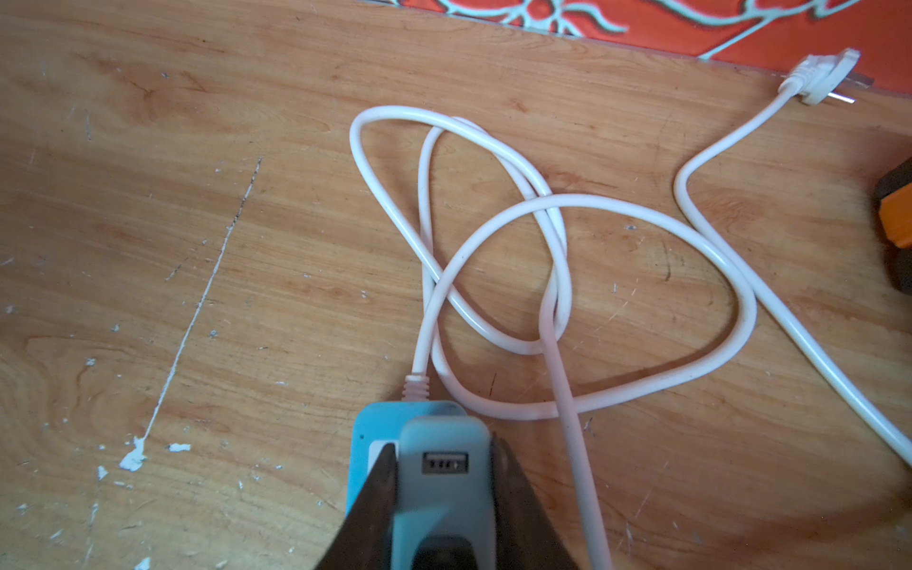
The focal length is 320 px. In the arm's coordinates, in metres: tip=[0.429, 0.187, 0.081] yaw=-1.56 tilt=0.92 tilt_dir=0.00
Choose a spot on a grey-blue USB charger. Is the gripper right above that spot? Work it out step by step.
Grey-blue USB charger: at (444, 493)
Spot straight below the gripper: (448, 459)
Gap right in the image ≈ -0.001 m
Gap up in the image ≈ -0.007 m
Image right, in the arm's axes = (cos(yaw), sin(yaw)) = (cos(-1.56), sin(-1.56)) = (0.011, -1.000)
Image up, in the arm's axes = (-sin(yaw), cos(yaw)) = (1.000, 0.011)
Move = gap right × image right + gap up × image up = -0.001 × (0.011, -1.000) + (-0.007) × (1.000, 0.011) = (-0.007, 0.001) m
Goal = tip + move = (0.429, 0.187) + (-0.007, 0.001) = (0.422, 0.188) m
Distance to move = √((-0.007)² + 0.001²) = 0.007 m
Lined up (within 0.02 m)? 0.007 < 0.02, so yes
